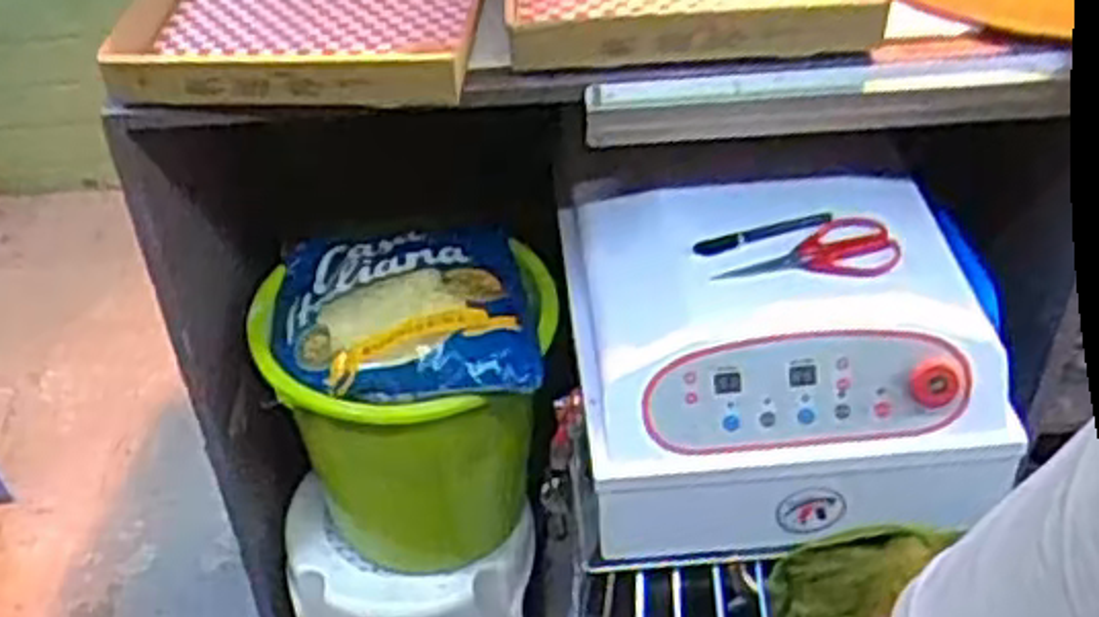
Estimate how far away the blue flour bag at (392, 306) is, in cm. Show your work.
Edges: (271, 327), (535, 306)
Real span ≈ 28.9 cm
Apparent span = √((535 - 271)² + (327 - 306)²) = 265 px
Focal length ≈ 1190 px
Distance from the camera = focal length · real span / apparent span = 1190 · 28.9 / 265 = 129.8 cm
